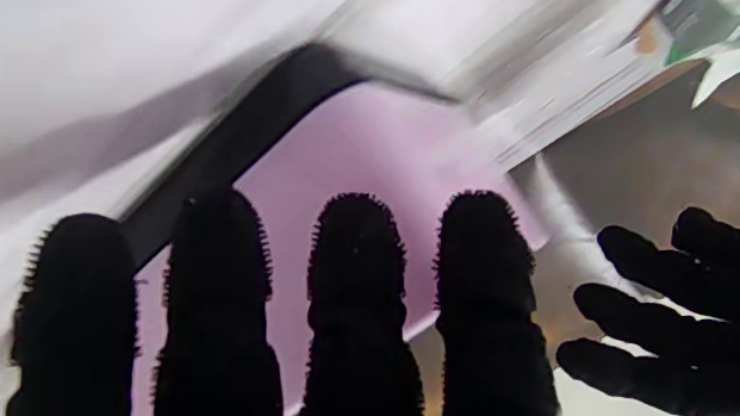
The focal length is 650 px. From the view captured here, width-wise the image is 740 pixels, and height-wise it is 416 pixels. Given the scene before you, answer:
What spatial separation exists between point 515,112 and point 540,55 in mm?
96

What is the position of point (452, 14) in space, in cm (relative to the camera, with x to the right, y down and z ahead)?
(2.7, -6.3, 21.8)

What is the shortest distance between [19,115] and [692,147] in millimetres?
737

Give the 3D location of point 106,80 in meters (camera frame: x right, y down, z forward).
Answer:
(-0.054, -0.026, 0.133)

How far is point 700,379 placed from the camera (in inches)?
11.12

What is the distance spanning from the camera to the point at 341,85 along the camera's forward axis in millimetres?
176

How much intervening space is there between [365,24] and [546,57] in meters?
0.190

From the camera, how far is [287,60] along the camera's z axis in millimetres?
174

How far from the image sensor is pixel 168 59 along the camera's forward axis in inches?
5.52

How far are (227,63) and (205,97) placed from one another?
12 mm

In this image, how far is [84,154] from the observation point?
0.496 feet

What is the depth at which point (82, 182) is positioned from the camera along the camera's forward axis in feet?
0.531

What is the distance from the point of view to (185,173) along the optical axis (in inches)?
7.27

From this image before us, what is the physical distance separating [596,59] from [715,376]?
8.90 inches

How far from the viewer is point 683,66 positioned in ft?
2.470

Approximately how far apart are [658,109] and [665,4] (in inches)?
14.52

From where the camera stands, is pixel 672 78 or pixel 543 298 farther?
pixel 672 78

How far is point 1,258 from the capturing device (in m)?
0.168

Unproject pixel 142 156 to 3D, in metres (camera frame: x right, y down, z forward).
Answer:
(-0.060, -0.013, 0.170)
